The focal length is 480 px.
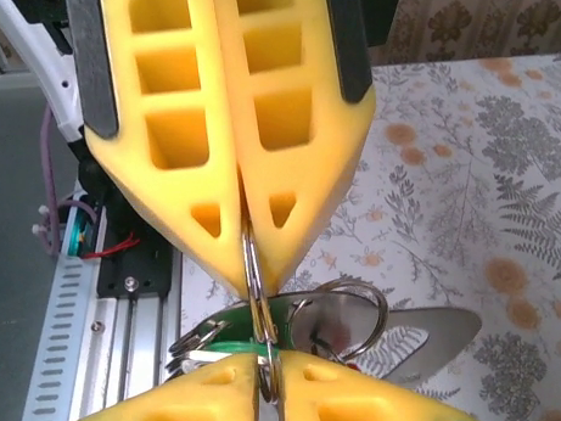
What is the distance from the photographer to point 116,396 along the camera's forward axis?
40.8cm

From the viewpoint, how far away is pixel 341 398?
0.072m

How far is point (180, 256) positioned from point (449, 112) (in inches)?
15.54

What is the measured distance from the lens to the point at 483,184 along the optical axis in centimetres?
55.3

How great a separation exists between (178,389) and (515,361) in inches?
16.88

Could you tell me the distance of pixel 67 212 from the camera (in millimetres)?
533

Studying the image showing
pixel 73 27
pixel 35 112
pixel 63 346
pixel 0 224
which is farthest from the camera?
pixel 35 112

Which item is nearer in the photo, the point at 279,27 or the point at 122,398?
the point at 279,27

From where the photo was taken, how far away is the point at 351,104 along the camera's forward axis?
0.083 metres

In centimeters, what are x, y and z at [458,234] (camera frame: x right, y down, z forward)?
(18.7, 2.5, 50.9)

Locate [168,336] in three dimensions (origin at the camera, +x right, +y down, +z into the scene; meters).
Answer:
(-0.104, 0.116, 0.441)

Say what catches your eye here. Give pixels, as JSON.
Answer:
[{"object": "slender grey wire keyring", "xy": [253, 273]}]

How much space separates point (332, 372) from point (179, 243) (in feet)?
0.116

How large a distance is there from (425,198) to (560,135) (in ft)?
0.703

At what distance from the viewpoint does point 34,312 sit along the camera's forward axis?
1.490 ft

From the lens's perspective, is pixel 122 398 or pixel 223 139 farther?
pixel 122 398

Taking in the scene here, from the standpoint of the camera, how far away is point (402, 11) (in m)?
0.707

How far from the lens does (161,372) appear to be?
1.382ft
